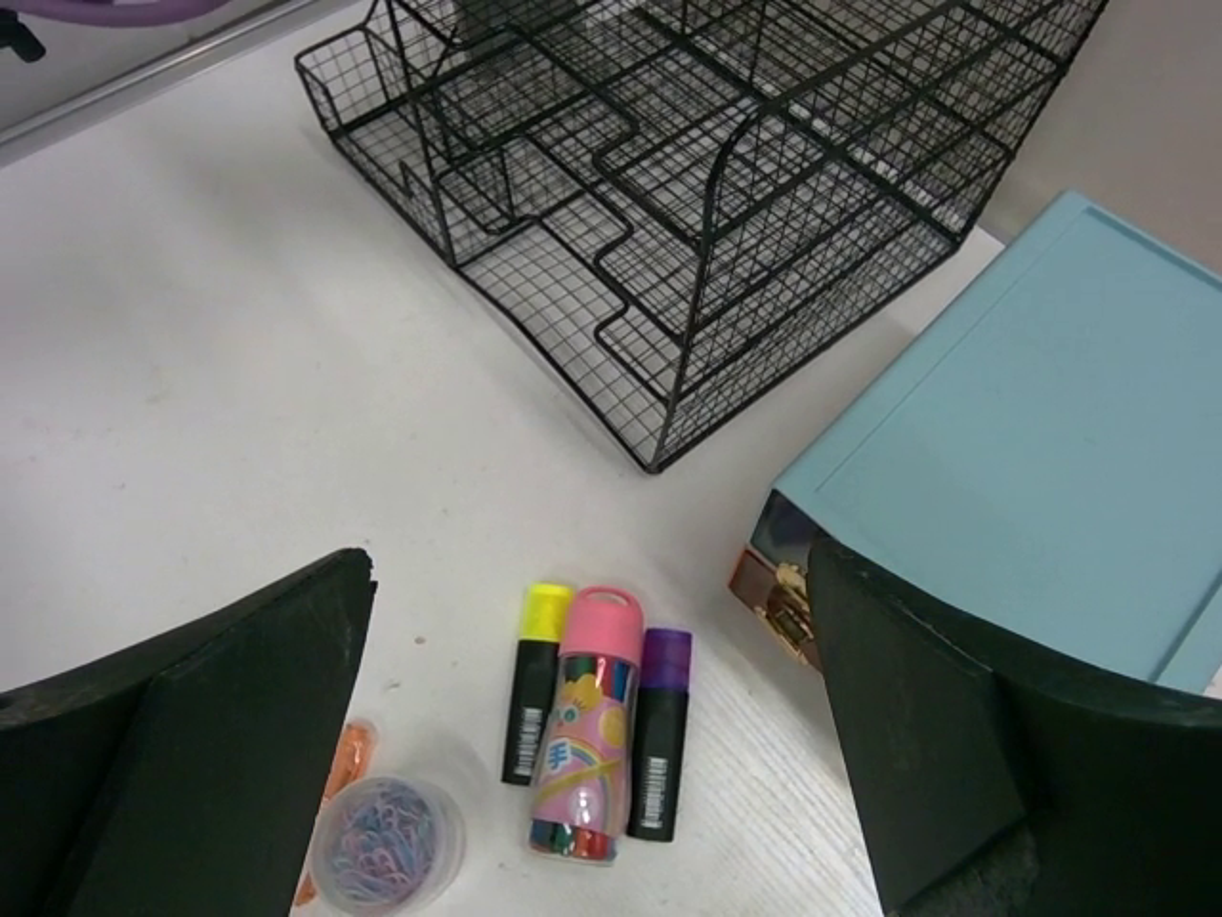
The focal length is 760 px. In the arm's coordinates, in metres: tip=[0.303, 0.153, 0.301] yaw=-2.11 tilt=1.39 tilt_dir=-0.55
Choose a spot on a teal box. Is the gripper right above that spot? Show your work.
Teal box: at (1028, 467)
Spot straight below the gripper: (597, 755)
Error right in the picture ≈ 0.177 m
Error up in the picture ≈ 0.092 m
Picture right, in the arm's axes = (cos(yaw), sin(yaw)) = (cos(-2.11), sin(-2.11)) = (-0.513, -0.858)
Picture up, in the arm's axes = (-sin(yaw), cos(yaw)) = (0.858, -0.513)
Move = error right × picture right + error up × picture up = 0.177 × (-0.513, -0.858) + 0.092 × (0.858, -0.513) = (-0.012, -0.199) m
Goal = tip + move = (0.303, 0.153) + (-0.012, -0.199) = (0.291, -0.046) m
Length of the move = √((-0.012)² + (-0.199)²) = 0.199 m
Lined up (within 0.02 m)? 0.199 ≥ 0.02, so no
